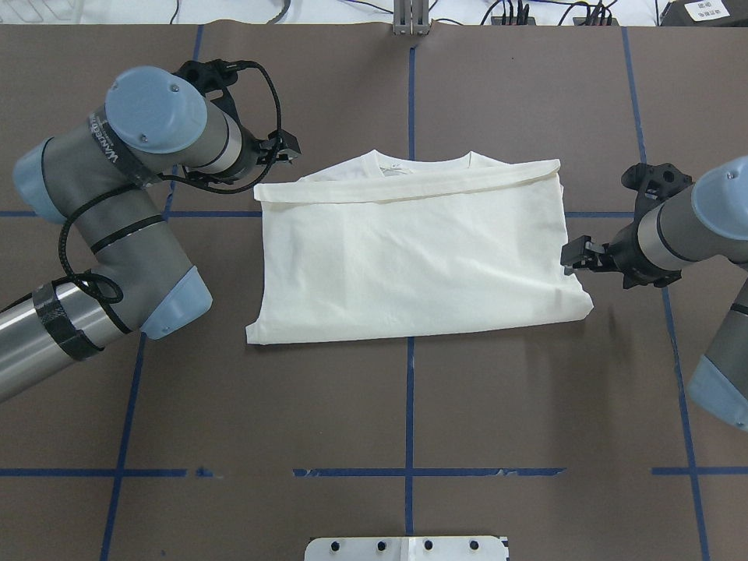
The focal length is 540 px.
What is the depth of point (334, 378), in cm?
80.2
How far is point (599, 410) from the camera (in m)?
0.790
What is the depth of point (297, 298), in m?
0.825
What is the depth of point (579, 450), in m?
0.767
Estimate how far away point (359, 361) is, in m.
0.814
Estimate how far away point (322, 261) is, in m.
0.852
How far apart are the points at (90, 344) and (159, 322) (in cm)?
6.4
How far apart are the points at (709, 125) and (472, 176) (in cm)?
44.7
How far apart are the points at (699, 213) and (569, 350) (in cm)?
34.7
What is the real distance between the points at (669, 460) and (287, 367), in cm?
56.2
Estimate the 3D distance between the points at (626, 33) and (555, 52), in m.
0.144
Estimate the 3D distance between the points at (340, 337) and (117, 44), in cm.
72.7
